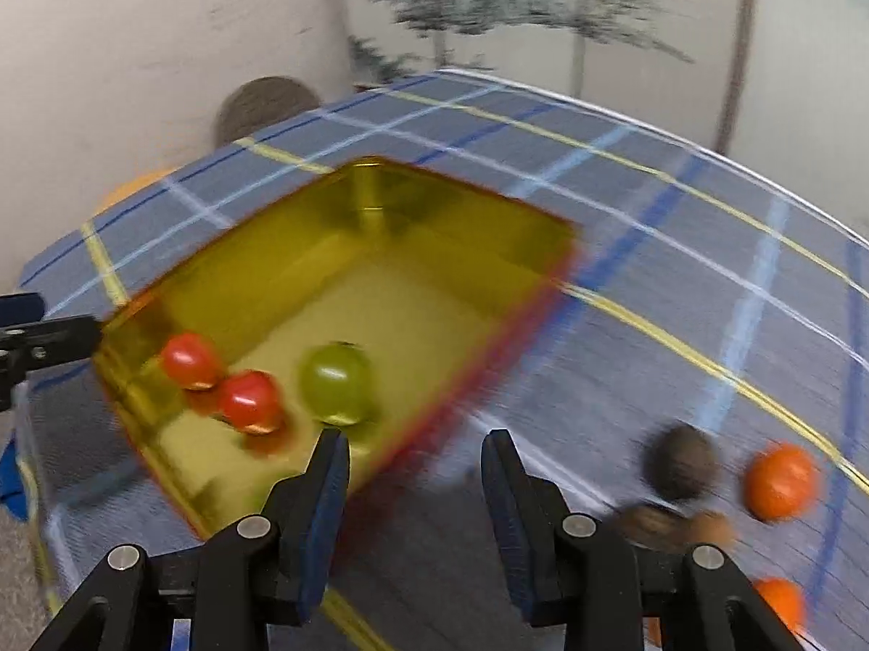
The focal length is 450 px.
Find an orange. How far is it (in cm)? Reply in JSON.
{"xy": [780, 484], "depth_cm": 13.9}
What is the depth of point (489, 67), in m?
1.166
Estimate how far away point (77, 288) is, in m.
0.315
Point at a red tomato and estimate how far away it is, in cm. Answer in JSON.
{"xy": [249, 396], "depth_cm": 19.6}
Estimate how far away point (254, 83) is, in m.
1.380
